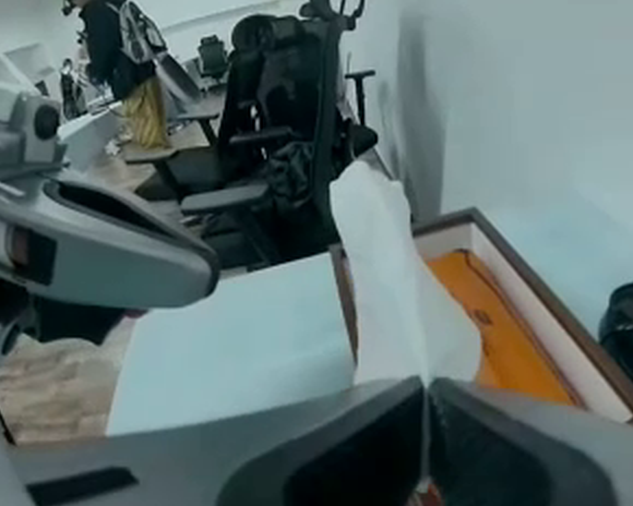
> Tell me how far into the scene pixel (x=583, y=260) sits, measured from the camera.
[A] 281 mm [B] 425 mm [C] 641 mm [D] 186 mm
[A]
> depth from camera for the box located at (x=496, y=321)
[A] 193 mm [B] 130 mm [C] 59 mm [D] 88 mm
[A]
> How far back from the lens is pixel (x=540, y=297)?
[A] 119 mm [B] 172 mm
[B]
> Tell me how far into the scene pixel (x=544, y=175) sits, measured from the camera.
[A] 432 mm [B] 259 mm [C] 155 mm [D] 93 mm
[A]
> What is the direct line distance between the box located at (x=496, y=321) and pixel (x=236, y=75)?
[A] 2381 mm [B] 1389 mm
[B]
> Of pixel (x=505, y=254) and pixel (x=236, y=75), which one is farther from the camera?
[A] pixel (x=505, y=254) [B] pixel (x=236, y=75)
[B]
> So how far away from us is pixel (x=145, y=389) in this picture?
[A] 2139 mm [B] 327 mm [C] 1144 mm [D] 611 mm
[B]
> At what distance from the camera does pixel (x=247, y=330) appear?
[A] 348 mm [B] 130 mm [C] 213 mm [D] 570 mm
[A]
